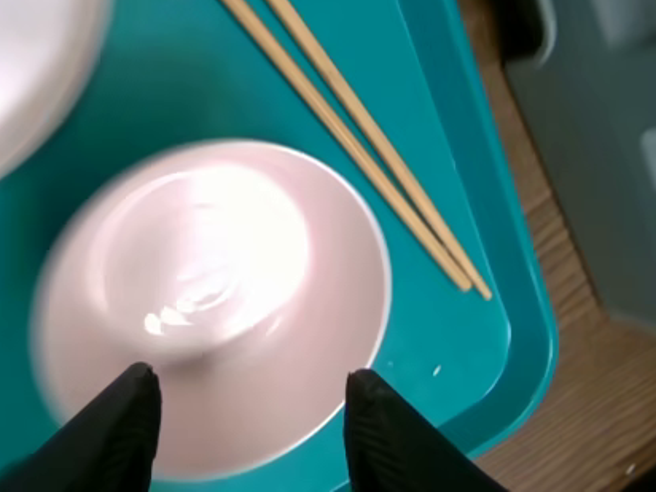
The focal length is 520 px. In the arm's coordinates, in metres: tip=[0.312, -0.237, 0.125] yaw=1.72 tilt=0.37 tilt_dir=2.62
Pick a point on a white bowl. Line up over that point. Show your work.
White bowl: at (215, 279)
Spot straight below the gripper: (182, 240)
Offset right in the picture ≈ 0.014 m
Offset up in the picture ≈ -0.017 m
Picture right, in the arm's axes = (cos(yaw), sin(yaw)) = (cos(1.72), sin(1.72)) = (-0.149, 0.989)
Picture up, in the arm's axes = (-sin(yaw), cos(yaw)) = (-0.989, -0.149)
Move = offset right * picture right + offset up * picture up = 0.014 * (-0.149, 0.989) + (-0.017) * (-0.989, -0.149) = (0.015, 0.016) m
Goal = tip + move = (0.312, -0.237) + (0.015, 0.016) = (0.327, -0.221) m
Distance to move = sqrt(0.015^2 + 0.016^2) = 0.022 m
Lined up before the move (within 0.02 m)? 0.022 >= 0.02, so no
